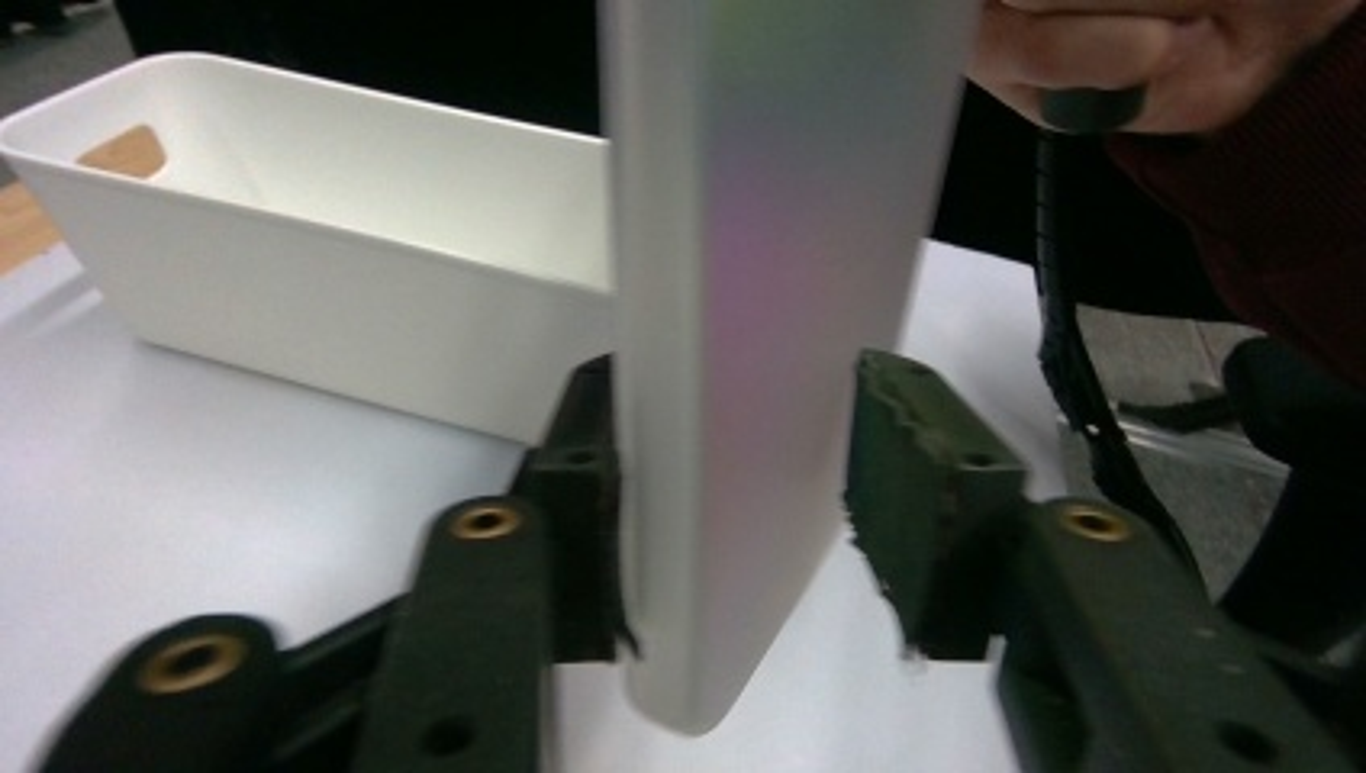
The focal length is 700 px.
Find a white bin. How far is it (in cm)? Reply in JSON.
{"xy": [352, 249], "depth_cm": 23.0}
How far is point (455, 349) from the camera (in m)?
0.254
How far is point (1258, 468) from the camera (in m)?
1.087
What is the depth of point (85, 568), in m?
0.234
